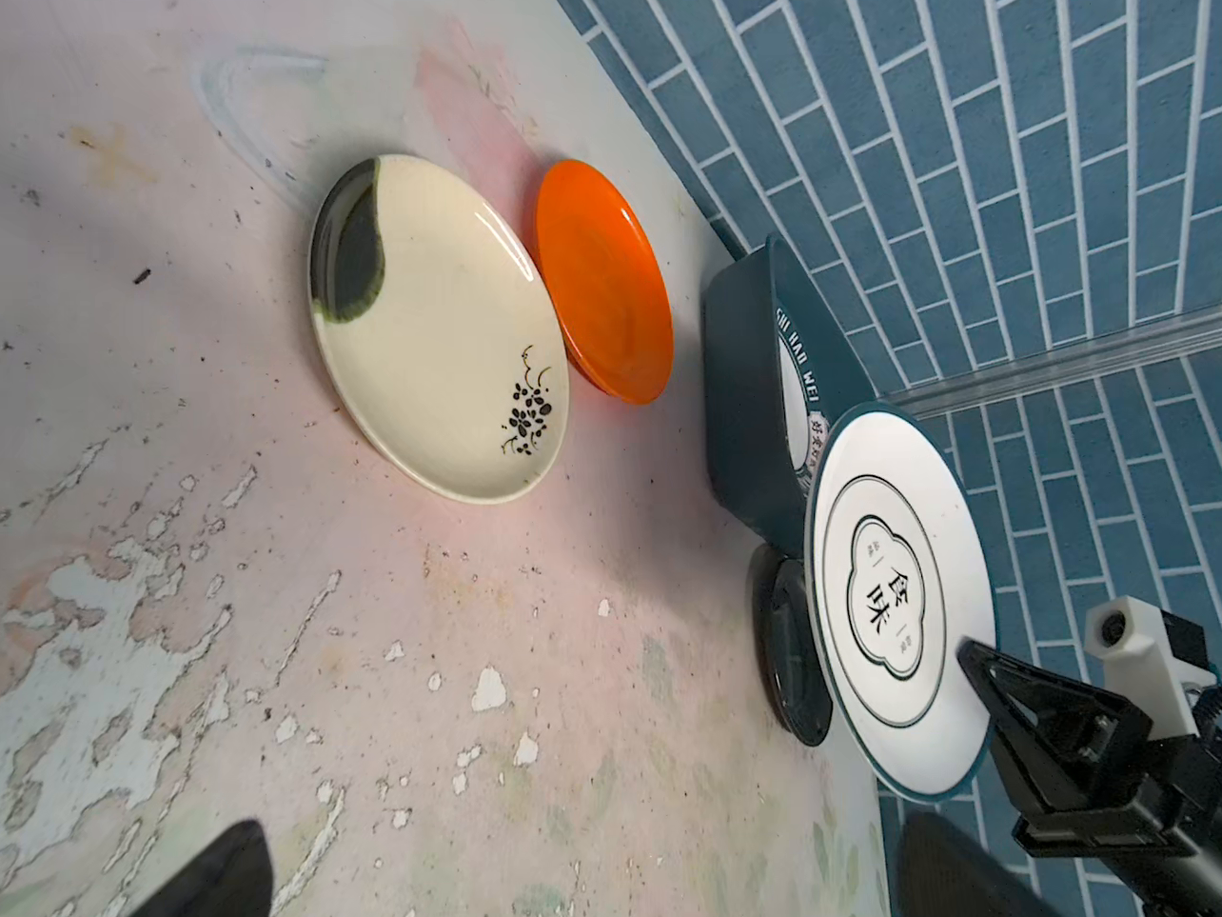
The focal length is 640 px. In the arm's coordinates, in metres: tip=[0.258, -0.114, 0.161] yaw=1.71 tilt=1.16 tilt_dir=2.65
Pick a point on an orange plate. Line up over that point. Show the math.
Orange plate: at (597, 259)
Where the gripper would land: (133, 800)
Offset right in the picture ≈ 0.208 m
Offset up in the picture ≈ 0.293 m
Picture right, in the arm's axes = (cos(yaw), sin(yaw)) = (cos(1.71), sin(1.71)) = (-0.139, 0.990)
Picture up, in the arm's axes = (-sin(yaw), cos(yaw)) = (-0.990, -0.139)
Move = offset right * picture right + offset up * picture up = 0.208 * (-0.139, 0.990) + 0.293 * (-0.990, -0.139) = (-0.319, 0.165) m
Target = tip + move = (0.258, -0.114) + (-0.319, 0.165) = (-0.061, 0.051) m
Distance to move = sqrt((-0.319)^2 + 0.165^2) = 0.359 m
Already lined up (within 0.02 m)? 0.359 >= 0.02, so no
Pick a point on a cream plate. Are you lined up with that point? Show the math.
Cream plate: at (438, 334)
Where the gripper would land: (133, 800)
Offset right in the picture ≈ 0.088 m
Offset up in the picture ≈ 0.182 m
Picture right, in the arm's axes = (cos(yaw), sin(yaw)) = (cos(1.71), sin(1.71)) = (-0.139, 0.990)
Picture up, in the arm's axes = (-sin(yaw), cos(yaw)) = (-0.990, -0.139)
Move = offset right * picture right + offset up * picture up = 0.088 * (-0.139, 0.990) + 0.182 * (-0.990, -0.139) = (-0.192, 0.062) m
Target = tip + move = (0.258, -0.114) + (-0.192, 0.062) = (0.066, -0.052) m
Distance to move = sqrt((-0.192)^2 + 0.062^2) = 0.202 m
Lined up (within 0.02 m)? 0.202 >= 0.02, so no
